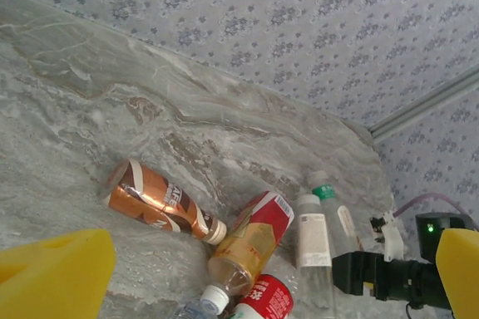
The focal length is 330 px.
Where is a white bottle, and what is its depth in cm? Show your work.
Position in the image: (314, 265)
Opposite edges: (296, 260), (330, 257)
Size in the image = sqrt((330 - 296)^2 + (260 - 257)^2) = 34 px
Actual size ≈ 5.2 cm
Distance = focal length * actual size / size in the image = 330 * 5.2 / 34 = 50.5 cm
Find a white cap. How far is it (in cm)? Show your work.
Position in the image: (213, 294)
Opposite edges: (205, 288), (225, 306)
Size in the image = sqrt((225 - 205)^2 + (306 - 288)^2) = 27 px
Actual size ≈ 3.1 cm
Distance = focal length * actual size / size in the image = 330 * 3.1 / 27 = 37.9 cm
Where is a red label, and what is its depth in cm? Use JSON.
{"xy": [269, 298], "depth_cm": 40.2}
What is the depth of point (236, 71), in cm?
69.2
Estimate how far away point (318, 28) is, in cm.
62.7
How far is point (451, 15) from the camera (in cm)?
65.6
